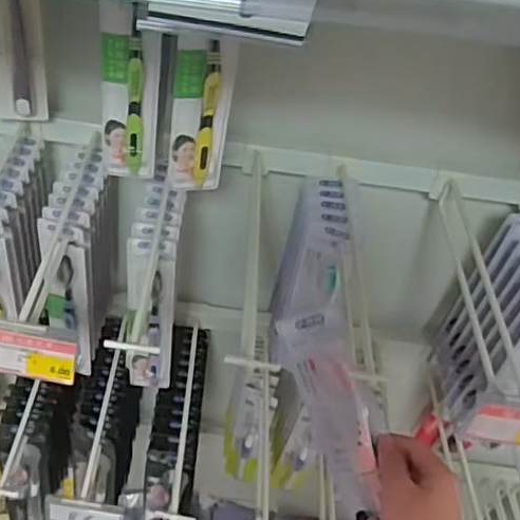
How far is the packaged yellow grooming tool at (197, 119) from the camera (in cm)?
51.0
